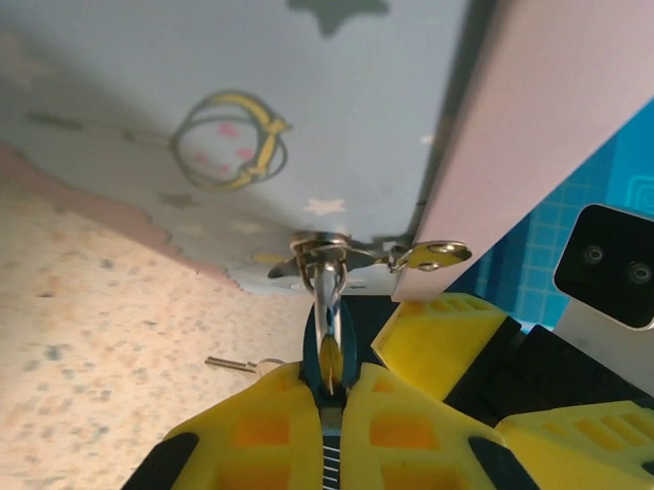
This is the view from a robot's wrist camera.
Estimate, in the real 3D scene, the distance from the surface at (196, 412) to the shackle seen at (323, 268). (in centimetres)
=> 14 centimetres
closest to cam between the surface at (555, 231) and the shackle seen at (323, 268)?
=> the shackle seen at (323, 268)
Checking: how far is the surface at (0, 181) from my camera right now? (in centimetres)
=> 8 centimetres
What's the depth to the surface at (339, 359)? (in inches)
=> 3 inches
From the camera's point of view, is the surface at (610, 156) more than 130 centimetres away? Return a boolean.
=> false
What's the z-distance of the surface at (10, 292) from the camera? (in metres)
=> 0.08 metres
